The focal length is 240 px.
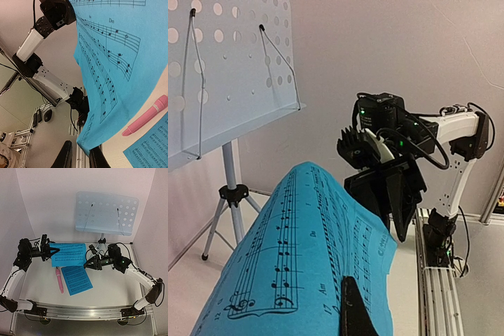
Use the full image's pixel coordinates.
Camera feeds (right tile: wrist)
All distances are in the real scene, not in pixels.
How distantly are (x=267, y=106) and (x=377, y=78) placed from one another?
0.422 m

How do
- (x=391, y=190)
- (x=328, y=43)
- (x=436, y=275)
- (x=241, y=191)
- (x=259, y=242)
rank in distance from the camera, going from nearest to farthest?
(x=259, y=242), (x=391, y=190), (x=241, y=191), (x=436, y=275), (x=328, y=43)

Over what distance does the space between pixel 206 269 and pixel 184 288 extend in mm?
91

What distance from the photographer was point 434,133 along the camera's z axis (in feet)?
1.288

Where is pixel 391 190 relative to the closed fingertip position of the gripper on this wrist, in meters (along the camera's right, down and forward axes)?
(0.062, -0.025, 0.178)

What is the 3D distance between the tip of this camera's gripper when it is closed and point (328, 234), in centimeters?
2.5

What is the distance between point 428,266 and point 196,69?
74.8 cm

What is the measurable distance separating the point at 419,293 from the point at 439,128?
0.460 m

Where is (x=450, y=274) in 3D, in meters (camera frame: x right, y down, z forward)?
(0.346, 0.327, 0.619)

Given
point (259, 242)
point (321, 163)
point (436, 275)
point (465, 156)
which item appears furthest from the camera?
point (321, 163)

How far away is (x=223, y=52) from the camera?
29.9 centimetres

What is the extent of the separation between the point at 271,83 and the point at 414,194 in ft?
1.090

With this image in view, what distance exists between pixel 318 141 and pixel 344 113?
142 millimetres

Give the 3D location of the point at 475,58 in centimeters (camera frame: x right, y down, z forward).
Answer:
(45.0, -35.4, 62.3)

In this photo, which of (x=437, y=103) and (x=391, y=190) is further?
(x=437, y=103)

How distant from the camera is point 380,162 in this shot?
12.08 inches

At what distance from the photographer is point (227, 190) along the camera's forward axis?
452mm

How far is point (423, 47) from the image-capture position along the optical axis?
2.125ft

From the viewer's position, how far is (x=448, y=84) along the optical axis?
0.681 meters

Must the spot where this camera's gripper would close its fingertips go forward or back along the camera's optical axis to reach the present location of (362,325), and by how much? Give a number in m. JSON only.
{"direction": "back", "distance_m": 0.034}

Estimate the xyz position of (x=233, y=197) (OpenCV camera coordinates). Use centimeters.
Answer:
(-20.5, 6.0, 44.5)

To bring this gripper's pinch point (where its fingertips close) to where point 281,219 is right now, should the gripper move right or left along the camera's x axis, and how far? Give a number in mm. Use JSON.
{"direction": "left", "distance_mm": 28}

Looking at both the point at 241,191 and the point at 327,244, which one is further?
the point at 241,191

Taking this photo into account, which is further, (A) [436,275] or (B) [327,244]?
(A) [436,275]

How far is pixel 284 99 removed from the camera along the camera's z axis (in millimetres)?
493

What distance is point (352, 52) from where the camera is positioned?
0.698 m

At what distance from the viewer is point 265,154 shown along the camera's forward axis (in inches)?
36.30
